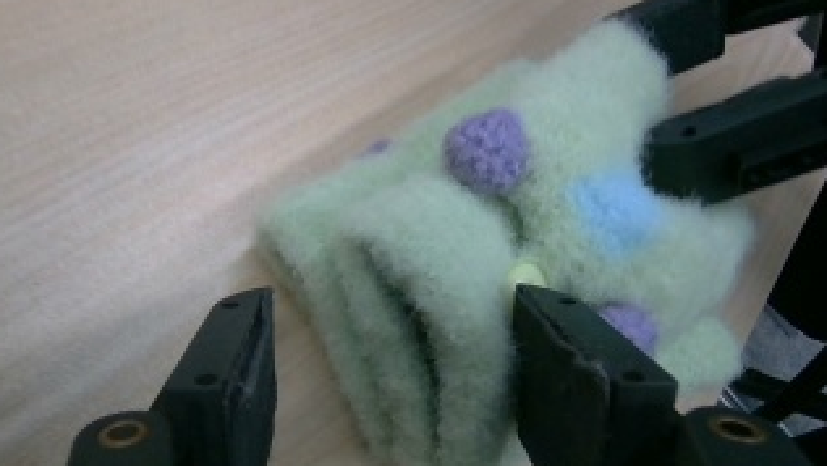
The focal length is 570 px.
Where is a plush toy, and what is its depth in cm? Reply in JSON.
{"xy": [503, 200], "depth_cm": 10.6}
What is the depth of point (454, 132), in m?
0.106
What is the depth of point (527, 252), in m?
0.096
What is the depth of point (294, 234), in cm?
12.1
